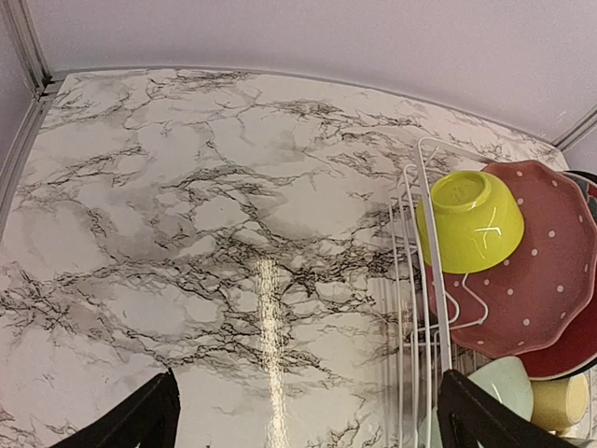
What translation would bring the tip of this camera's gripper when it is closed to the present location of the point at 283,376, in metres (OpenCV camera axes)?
(-0.021, 0.084, 0.180)

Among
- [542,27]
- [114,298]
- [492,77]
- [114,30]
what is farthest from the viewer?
[492,77]

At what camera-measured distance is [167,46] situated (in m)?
0.389

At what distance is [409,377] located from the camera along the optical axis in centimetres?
30.1

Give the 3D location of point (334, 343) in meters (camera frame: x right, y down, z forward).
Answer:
(0.030, 0.112, 0.299)

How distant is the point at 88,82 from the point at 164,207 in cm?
26.3

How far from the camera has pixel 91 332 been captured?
0.792ft

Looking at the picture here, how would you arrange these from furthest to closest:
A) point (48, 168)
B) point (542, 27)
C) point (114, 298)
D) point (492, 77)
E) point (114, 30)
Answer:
point (492, 77)
point (542, 27)
point (114, 30)
point (48, 168)
point (114, 298)

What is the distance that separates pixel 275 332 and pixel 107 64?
1.561 feet

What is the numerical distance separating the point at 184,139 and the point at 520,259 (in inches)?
15.47

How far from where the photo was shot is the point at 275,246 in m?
0.327

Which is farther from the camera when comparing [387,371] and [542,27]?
[542,27]

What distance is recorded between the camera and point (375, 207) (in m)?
0.381

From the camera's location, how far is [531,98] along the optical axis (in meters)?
0.524

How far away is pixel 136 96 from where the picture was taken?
365 mm

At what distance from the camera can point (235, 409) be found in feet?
0.819

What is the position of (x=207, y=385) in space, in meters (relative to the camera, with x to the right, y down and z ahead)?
(-0.088, 0.141, 0.253)

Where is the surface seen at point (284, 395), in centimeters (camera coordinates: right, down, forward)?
(-1.8, 15.3, 26.6)

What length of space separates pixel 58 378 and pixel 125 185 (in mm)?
217

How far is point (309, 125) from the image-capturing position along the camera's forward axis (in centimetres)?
41.1

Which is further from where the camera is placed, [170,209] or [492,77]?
[492,77]

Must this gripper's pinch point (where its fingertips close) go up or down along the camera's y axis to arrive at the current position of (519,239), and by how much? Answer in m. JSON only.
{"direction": "up", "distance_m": 0.045}

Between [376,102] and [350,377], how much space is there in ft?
1.329

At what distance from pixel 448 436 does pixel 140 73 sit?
20.20 inches

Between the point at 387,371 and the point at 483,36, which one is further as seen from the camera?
the point at 483,36

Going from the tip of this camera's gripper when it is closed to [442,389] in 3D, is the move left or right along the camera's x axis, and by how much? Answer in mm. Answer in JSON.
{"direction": "right", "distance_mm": 45}

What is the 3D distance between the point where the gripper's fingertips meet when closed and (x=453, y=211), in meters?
0.205
